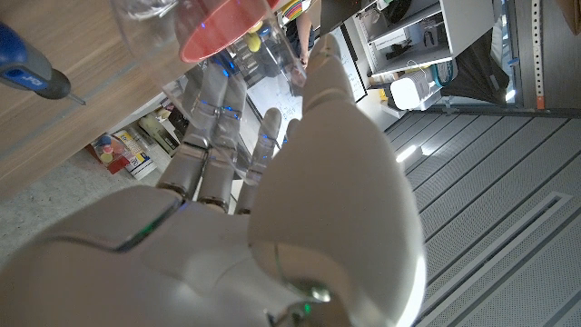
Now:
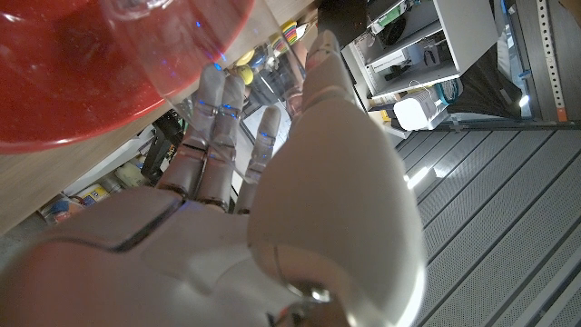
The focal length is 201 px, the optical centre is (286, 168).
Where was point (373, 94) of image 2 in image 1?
[373, 72]
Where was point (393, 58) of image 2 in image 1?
[395, 37]
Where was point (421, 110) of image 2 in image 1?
[415, 90]
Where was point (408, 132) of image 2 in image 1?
[403, 111]
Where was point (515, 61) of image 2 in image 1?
[506, 48]
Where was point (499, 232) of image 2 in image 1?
[467, 202]
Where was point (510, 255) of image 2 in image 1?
[471, 220]
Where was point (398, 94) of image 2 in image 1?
[397, 74]
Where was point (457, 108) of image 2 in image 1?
[450, 91]
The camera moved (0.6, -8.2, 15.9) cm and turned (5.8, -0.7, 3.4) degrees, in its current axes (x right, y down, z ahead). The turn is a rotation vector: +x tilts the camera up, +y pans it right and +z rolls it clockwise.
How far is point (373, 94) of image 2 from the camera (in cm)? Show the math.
Match in image 1: (373, 72)
Lens distortion: small, but non-square pixels can throw off triangulation
Depth by eye ≈ 226.9 cm
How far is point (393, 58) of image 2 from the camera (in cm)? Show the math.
Match in image 1: (395, 37)
Lens distortion: small, but non-square pixels can throw off triangulation
Depth by eye ≈ 194.7 cm
